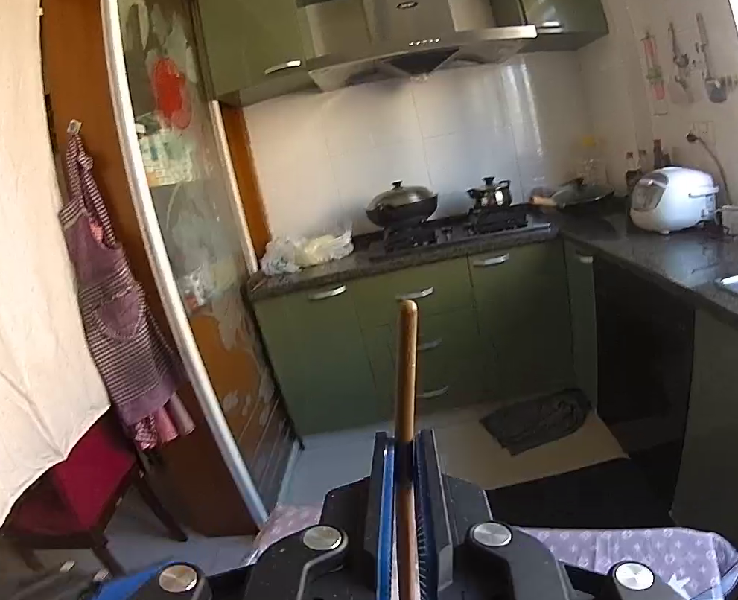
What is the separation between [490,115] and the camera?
6.837 ft

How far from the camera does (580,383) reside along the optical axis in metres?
1.821

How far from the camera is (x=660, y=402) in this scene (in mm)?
1088

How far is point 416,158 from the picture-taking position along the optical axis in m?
2.158

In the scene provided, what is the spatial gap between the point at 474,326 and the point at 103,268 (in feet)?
4.523

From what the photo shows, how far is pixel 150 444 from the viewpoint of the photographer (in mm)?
1359

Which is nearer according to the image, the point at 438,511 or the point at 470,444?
the point at 438,511

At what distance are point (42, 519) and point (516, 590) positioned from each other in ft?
5.492

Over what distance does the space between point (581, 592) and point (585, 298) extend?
1707 mm

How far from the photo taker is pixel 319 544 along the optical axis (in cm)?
7.7

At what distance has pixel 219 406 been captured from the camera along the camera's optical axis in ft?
4.581

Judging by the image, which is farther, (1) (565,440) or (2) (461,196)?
(2) (461,196)

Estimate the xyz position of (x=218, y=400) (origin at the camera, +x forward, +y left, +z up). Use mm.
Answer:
(1393, 486, -316)

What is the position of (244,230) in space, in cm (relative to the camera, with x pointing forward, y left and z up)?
(197.3, 55.1, 31.3)

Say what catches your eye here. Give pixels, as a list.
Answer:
- long wooden stick (406, 368)

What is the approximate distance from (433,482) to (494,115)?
2.291m

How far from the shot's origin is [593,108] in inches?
77.14

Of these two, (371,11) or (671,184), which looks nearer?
(671,184)
